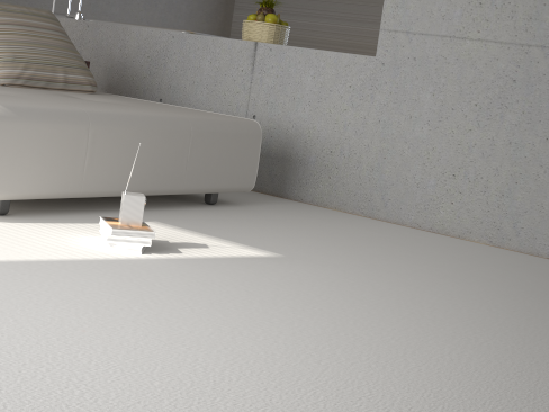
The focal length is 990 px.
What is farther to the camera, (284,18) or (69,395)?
(284,18)

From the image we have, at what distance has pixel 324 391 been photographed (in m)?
2.71

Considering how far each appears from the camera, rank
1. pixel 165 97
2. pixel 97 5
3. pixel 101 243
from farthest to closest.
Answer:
pixel 97 5 → pixel 165 97 → pixel 101 243

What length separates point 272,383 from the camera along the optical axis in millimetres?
2719

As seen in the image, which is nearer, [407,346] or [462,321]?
[407,346]

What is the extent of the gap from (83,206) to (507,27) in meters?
2.63

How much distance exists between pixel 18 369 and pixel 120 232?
5.38 feet

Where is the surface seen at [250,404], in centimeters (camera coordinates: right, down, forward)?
(-6, 49, 253)

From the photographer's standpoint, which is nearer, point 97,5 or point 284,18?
point 97,5

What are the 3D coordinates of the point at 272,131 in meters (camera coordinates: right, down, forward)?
(-0.01, -0.51, 6.71)

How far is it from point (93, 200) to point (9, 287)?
2095mm

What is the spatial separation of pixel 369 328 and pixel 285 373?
28.2 inches

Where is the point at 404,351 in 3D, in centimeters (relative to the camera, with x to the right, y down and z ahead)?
(42, 47, 323)

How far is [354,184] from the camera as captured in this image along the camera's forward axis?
6.36 metres

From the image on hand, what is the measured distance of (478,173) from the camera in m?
5.88

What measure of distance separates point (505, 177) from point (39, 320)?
137 inches

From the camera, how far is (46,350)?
8.93 ft

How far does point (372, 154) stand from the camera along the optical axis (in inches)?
247

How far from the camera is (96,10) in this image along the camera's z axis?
1010cm

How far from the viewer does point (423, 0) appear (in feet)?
19.8

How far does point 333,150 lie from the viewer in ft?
21.1

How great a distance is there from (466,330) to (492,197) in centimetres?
233

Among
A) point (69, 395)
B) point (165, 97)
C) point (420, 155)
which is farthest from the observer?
point (165, 97)
